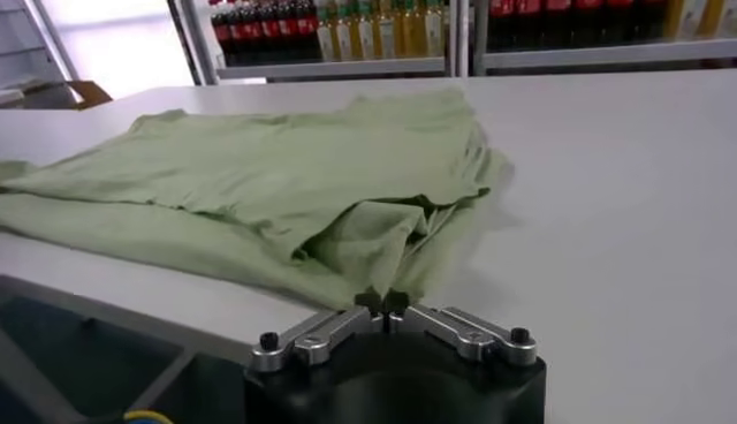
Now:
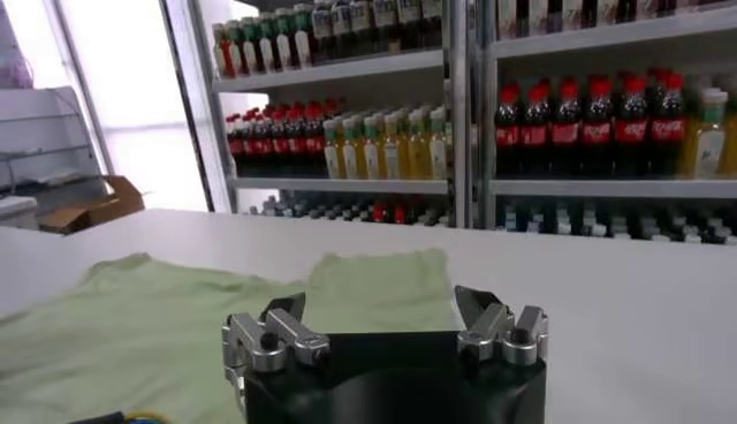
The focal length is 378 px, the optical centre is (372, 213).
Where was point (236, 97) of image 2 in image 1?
out of view
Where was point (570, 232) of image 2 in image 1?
hidden
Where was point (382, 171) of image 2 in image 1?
[378, 50]
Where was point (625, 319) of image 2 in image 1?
[614, 114]
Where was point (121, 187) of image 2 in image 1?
[90, 93]
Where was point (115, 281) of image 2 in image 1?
[161, 130]
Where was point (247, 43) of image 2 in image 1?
out of view
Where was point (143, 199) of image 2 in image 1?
hidden
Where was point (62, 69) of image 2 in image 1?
out of view
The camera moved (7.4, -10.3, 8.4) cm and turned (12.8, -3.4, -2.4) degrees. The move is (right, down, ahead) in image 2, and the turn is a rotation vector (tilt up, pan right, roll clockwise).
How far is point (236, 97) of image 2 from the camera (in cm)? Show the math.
Same point in image 1: out of view, so can't triangulate
Depth ~ 210.6 cm
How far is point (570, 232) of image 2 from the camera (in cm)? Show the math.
Same point in image 1: hidden, so can't triangulate
Depth ~ 102.6 cm
